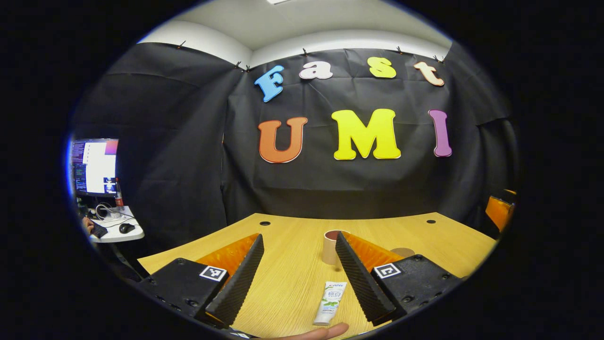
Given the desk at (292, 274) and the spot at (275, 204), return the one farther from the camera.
spot at (275, 204)
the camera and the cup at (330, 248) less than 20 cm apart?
no
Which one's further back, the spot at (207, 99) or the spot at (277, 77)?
spot at (277, 77)
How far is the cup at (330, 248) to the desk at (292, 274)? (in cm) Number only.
12
